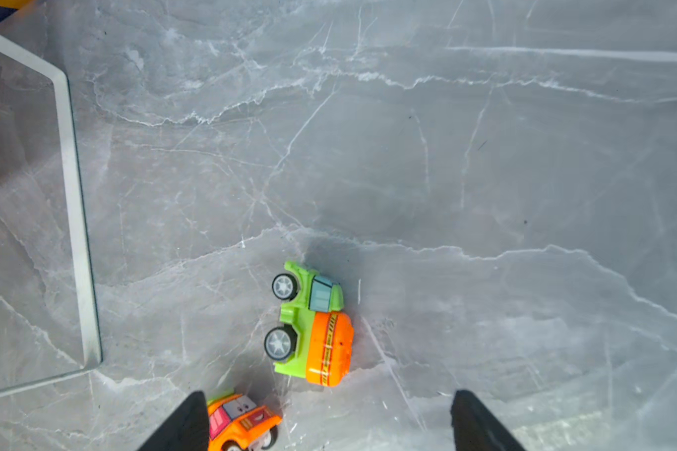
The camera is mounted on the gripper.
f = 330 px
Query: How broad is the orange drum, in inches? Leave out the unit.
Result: 0.7
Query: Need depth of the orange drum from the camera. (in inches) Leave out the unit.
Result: 5.7
